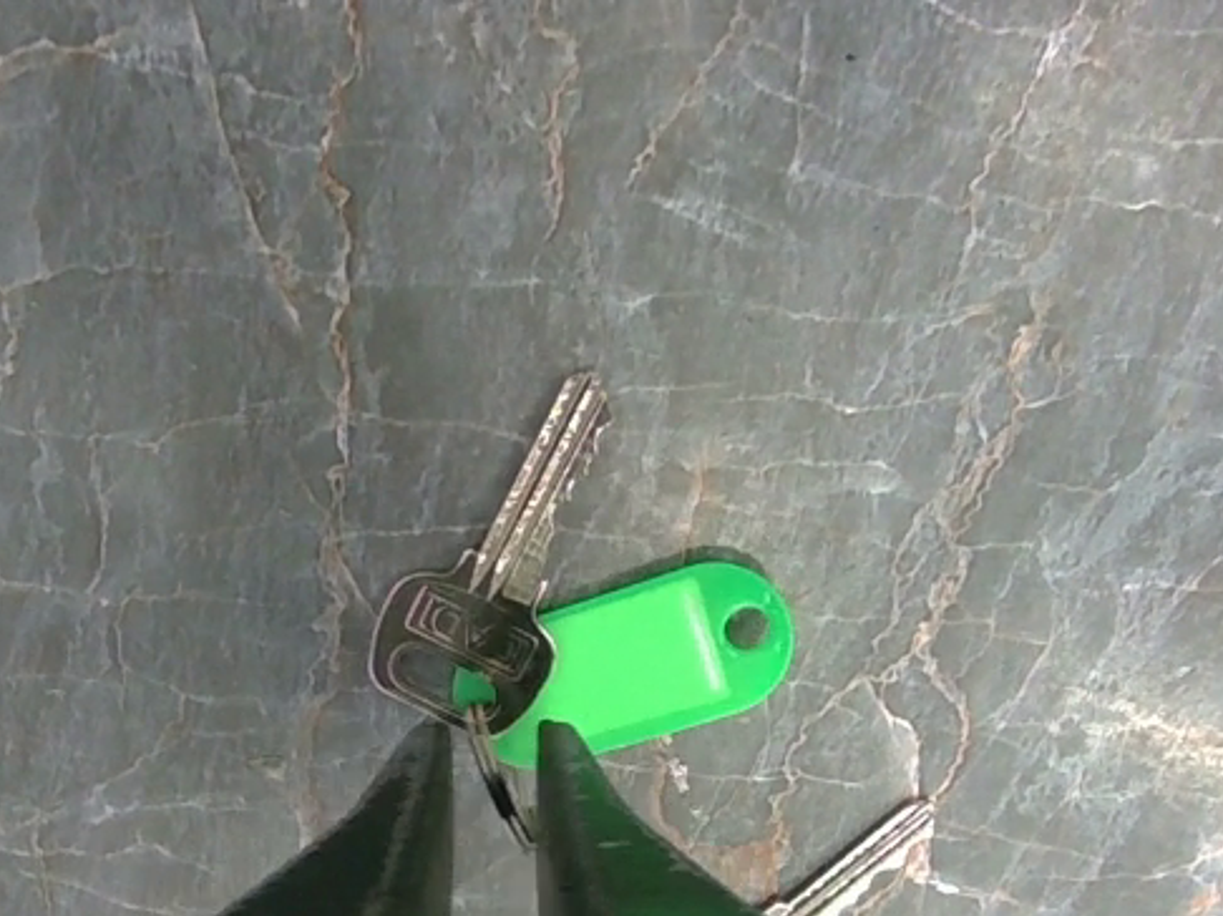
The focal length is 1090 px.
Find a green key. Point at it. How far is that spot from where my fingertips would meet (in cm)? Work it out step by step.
Where the fingertips would meet: at (491, 744), depth ≈ 14.9 cm
Green key: at (678, 642), depth ≈ 15.1 cm
Ahead = object depth - fingertip depth = 15.1 - 14.9 = 0.2 cm
Right of the fingertips ≈ 2.6 cm
Down from the fingertips ≈ -1.4 cm
Straight-line distance = √(ahead² + right² + down²) = √(0.2² + 2.6² + (-1.4)²) = 3.0 cm
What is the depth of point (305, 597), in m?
0.152
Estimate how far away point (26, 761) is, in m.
0.161
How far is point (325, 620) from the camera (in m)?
0.153
